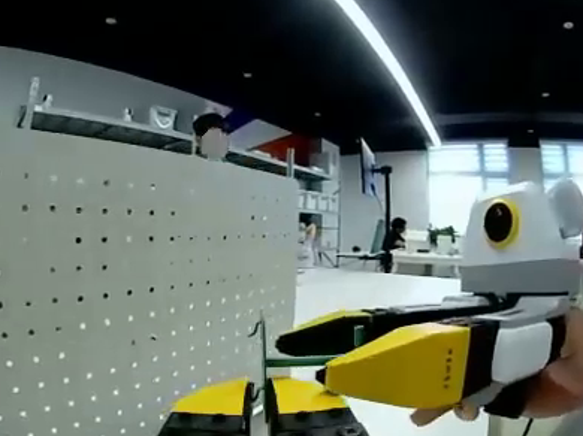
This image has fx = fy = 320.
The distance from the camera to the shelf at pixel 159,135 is 8.2 feet.
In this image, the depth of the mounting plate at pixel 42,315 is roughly 0.6 feet.
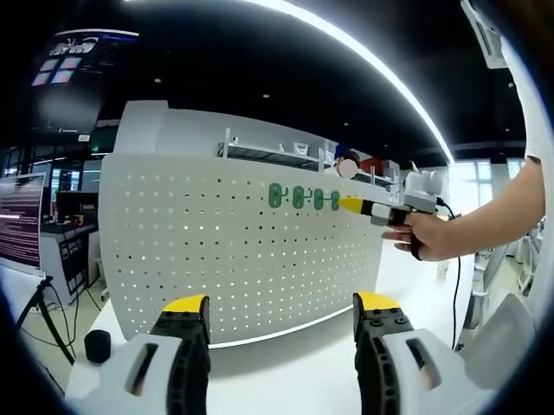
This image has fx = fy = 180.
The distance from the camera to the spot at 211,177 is 0.9 feet.
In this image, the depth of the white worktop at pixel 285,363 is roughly 0.9 feet.
